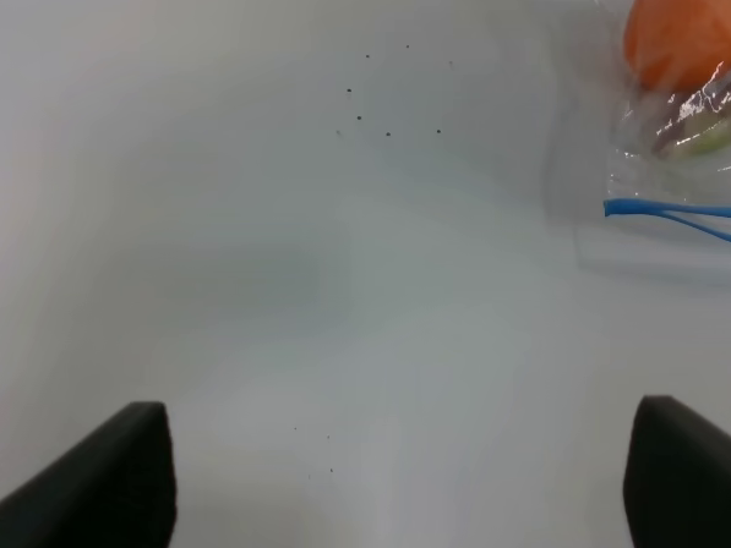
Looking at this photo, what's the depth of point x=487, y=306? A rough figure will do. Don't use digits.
seventeen inches
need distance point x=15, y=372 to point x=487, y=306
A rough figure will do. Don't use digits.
ten inches
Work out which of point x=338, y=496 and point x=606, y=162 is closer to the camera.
point x=338, y=496
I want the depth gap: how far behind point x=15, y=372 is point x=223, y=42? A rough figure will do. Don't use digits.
five inches
